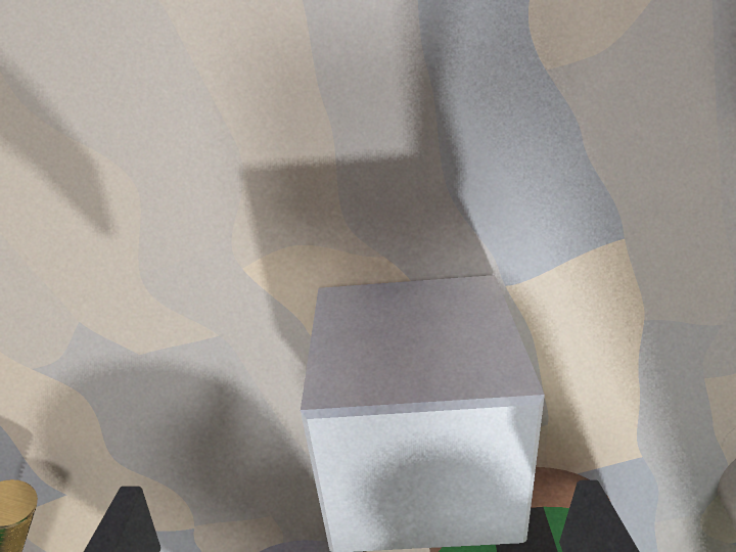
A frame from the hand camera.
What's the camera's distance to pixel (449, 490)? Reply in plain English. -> 10.9 centimeters or so.
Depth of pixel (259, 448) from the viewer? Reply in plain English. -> Depth: 17.0 centimeters.
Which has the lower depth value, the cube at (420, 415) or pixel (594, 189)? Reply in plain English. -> Closer: the cube at (420, 415)
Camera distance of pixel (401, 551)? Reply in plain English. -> It's about 20.0 centimeters away.
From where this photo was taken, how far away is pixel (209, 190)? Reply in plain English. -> Maybe 12.3 centimeters.
